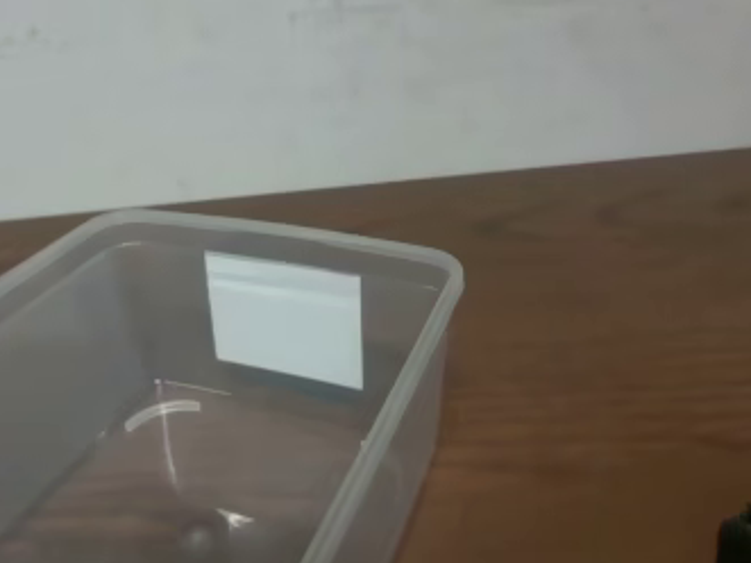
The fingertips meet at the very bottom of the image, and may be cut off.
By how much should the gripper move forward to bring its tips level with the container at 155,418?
236 millimetres forward.
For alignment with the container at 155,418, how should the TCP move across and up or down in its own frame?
Move the gripper 107 millimetres to the left and 153 millimetres down.
